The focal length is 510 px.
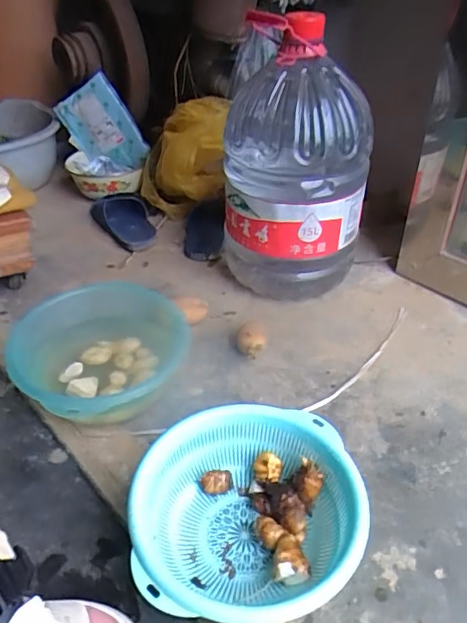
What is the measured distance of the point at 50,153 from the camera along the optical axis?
4.107 feet

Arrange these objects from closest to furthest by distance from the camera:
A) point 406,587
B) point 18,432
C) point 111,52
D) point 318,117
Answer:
1. point 406,587
2. point 18,432
3. point 318,117
4. point 111,52

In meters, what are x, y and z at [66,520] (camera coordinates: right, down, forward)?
(-0.186, 0.233, 0.569)

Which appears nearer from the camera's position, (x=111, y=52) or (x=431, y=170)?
(x=431, y=170)

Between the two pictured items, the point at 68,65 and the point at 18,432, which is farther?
the point at 68,65

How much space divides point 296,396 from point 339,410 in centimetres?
6.4

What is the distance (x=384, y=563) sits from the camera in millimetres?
546

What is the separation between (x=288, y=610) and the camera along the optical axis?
43.2cm

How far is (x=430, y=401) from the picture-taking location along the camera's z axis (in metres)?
0.723

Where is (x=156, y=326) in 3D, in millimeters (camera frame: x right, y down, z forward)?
(-118, 23, 780)

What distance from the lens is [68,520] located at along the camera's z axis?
0.569 m

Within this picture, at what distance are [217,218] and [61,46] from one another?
523mm

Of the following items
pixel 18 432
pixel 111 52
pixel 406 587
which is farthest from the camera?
pixel 111 52

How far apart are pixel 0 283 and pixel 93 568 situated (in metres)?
0.573

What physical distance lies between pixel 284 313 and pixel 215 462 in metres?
0.337

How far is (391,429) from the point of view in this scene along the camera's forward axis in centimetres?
68.6

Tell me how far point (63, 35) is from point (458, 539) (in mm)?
1256

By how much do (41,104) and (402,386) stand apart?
1082 mm

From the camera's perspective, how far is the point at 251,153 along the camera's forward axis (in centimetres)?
80.2

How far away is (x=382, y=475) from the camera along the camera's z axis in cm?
63.5

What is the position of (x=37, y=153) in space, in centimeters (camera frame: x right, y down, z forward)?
(-46.0, -36.9, 120.3)

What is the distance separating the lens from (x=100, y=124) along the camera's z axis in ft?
3.848

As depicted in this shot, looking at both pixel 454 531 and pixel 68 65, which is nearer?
pixel 454 531
